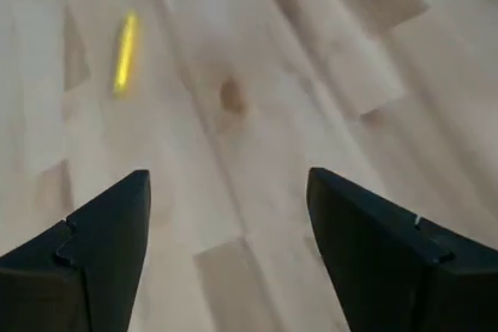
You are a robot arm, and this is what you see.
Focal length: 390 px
Prompt: How far is the fingertip position from the yellow marker?
Response: approx 28.6 cm

